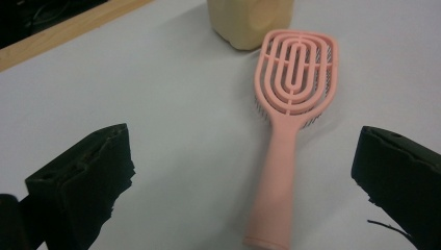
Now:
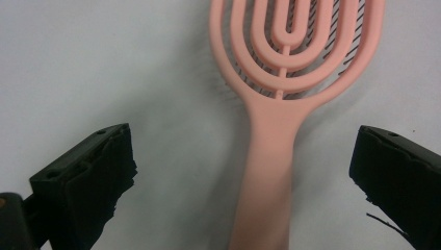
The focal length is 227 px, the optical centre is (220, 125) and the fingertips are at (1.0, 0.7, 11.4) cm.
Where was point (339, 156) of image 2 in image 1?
[329, 160]
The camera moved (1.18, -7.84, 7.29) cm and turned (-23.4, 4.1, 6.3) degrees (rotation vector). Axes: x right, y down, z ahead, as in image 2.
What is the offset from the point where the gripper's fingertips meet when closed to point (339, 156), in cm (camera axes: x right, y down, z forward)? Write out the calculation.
Match in image 1: (329, 160)
Lens distortion: small
Corrected for the turn = (329, 160) rotated by (23.4, -4.1, -6.3) degrees = (311, 55)
Disparity in y = 55 - 156 = -101 px
Pixels from centre = 55 - 125 = -70 px
Depth = (focal length * move down - pixels from centre * move ahead) / disparity = (227 * (-7.84) - (-70) * 7.29) / (-101) = (-1779.68 - (-510.3)) / (-101) = -1269.38 / (-101) = 12.6 cm
Right of the camera = (x - centre x) * depth / focal length = (339 - 220) * 12.6 / 227 = 6.6 cm
Down from the camera = (y - centre y) * depth / focal length = (156 - 125) * 12.6 / 227 = 1.7 cm
Offset = (right, down, depth) - fingertips = (6.6, 1.7, 12.6) - (1.0, 0.7, 11.4) = (5.6, 1.0, 1.2) cm
If I closed now, would that point be between the fingertips? no
